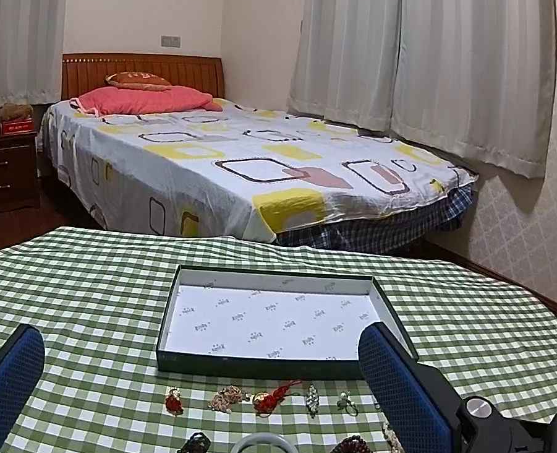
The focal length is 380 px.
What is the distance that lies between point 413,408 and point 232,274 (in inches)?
21.44

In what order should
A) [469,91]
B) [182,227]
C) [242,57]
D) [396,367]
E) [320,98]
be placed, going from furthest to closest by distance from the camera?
[242,57] > [320,98] > [469,91] > [182,227] > [396,367]

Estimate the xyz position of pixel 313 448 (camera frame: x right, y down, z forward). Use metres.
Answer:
(0.046, 0.231, 0.354)

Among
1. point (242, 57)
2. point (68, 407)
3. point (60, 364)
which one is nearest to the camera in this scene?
point (68, 407)

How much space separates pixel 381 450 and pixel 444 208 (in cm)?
144.1

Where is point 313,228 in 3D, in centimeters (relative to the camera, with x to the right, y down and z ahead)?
(9.0, 0.5, 97.2)

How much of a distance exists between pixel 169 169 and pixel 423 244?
1.56 metres

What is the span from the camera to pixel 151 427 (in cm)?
34.5

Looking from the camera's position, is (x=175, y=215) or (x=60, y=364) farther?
(x=175, y=215)

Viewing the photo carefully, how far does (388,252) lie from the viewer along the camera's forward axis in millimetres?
1362

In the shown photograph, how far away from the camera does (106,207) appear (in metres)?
1.44

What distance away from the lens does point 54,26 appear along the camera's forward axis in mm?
1919

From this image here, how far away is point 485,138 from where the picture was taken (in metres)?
1.70

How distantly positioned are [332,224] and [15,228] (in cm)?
172.1

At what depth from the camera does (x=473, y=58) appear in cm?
157.8

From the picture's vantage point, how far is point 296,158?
1.31 metres

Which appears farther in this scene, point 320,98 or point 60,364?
point 320,98

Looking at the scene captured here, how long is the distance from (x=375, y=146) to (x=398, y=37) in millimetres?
714

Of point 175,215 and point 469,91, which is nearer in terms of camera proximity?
point 175,215

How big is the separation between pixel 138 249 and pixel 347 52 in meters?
1.92

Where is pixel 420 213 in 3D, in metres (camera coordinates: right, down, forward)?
(0.566, -0.048, 1.438)

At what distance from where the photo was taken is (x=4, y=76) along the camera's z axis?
183.4cm

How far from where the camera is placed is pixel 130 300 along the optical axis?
0.55 m
